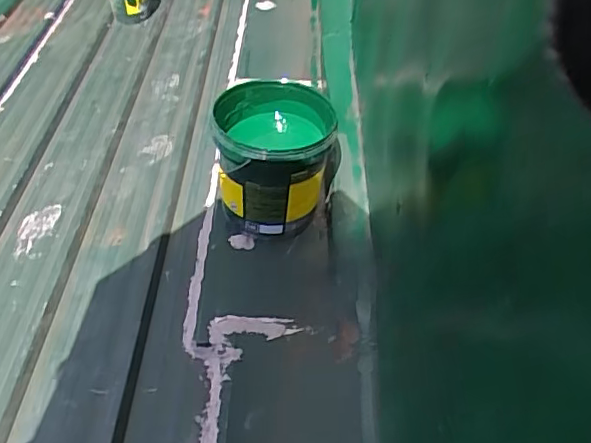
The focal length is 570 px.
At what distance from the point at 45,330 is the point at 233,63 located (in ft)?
4.677

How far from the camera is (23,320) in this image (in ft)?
4.648

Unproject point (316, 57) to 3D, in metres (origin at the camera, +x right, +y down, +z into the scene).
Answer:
(0.087, -0.703, 2.476)

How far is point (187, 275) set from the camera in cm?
154.0

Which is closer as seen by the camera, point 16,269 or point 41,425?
point 41,425

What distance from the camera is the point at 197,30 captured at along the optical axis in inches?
103.21

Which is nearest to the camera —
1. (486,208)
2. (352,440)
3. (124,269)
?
(352,440)

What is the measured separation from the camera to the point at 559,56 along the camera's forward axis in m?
1.097

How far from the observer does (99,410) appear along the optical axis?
1.237m

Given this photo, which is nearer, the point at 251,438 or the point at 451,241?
the point at 251,438

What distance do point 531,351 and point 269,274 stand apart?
2.037 ft

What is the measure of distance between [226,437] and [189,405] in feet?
0.389

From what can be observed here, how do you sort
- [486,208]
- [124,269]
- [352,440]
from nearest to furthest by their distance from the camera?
[352,440] < [486,208] < [124,269]

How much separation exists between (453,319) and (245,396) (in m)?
0.488

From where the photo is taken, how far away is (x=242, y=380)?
1.275 m

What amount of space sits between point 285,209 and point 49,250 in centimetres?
70.4

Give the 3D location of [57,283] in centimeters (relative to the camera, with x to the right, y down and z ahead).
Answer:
(-64.3, 16.7, 150.2)

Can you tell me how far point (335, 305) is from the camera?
4.543 feet

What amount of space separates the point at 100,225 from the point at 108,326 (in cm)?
37.1

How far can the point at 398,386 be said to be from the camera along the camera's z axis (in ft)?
4.070

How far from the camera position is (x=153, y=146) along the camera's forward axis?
6.480 feet

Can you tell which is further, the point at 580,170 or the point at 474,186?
the point at 474,186

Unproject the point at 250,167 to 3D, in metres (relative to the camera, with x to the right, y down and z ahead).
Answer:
(-0.110, -0.131, 1.387)
